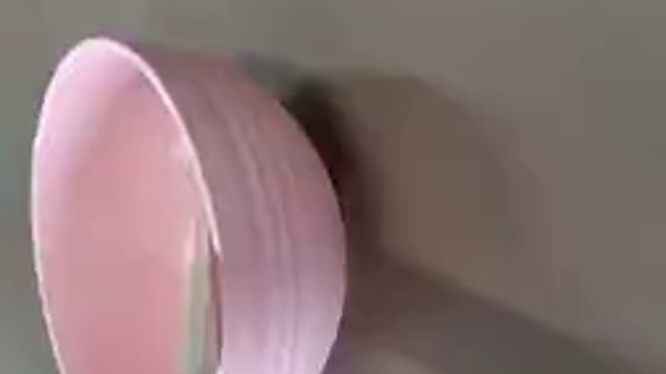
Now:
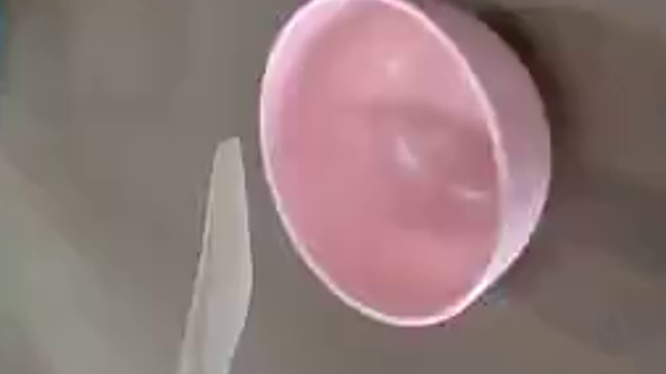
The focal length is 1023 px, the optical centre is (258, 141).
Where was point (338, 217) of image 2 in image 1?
[117, 337]
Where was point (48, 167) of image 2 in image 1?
out of view
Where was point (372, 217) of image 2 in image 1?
[160, 340]
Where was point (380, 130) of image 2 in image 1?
[183, 230]
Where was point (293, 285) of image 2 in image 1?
out of view
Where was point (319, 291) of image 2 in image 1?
out of view
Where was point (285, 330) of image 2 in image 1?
out of view
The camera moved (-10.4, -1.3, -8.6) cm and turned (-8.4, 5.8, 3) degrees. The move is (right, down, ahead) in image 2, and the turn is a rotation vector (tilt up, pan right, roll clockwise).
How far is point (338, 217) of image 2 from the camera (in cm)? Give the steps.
In image 1: (117, 337)
Lens distortion: small
With the camera's turn undone = (117, 337) rotated by (8.4, -5.8, -3) degrees = (20, 197)
Parallax in x = 20 - 338 = -318 px
Pixels from centre = 20 - 258 = -238 px
Depth = (focal length * move right - pixels from centre * move ahead) / parallax = (1023 * (-10.4) - (-238) * (-8.6)) / (-318) = (-10639.2 - 2046.8) / (-318) = -12686 / (-318) = 39.9 cm
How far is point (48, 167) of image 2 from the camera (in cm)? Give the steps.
In image 1: out of view, so can't triangulate
Depth ~ 69.4 cm
